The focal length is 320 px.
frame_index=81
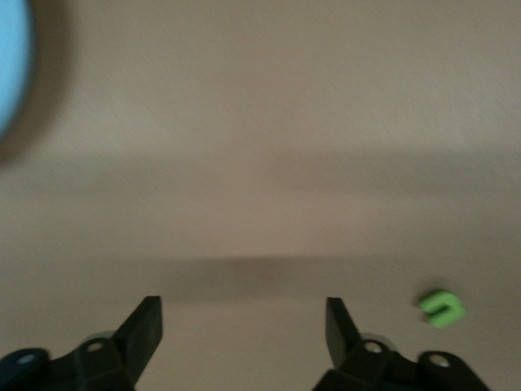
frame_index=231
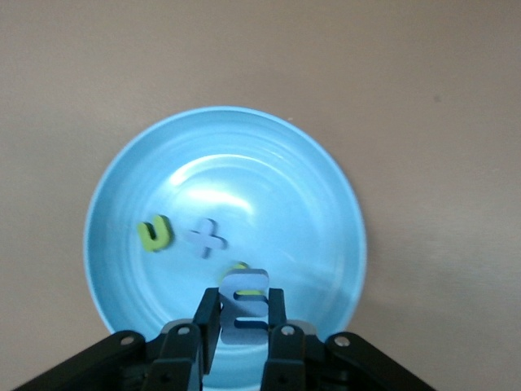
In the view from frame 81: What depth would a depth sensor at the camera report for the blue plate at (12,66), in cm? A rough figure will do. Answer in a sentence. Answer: The range from the camera to the blue plate at (12,66) is 19 cm.
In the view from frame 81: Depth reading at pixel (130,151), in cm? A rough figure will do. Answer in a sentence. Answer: The scene depth at pixel (130,151) is 22 cm.
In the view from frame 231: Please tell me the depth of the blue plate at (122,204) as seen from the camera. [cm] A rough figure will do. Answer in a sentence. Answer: The blue plate at (122,204) has a depth from the camera of 24 cm.
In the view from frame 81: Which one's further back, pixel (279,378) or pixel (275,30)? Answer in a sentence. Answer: Of pixel (279,378) and pixel (275,30), the one sitting further away is pixel (279,378).
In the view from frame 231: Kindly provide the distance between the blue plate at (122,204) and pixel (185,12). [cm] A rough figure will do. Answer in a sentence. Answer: The segment joining the blue plate at (122,204) and pixel (185,12) has a length of 16 cm.
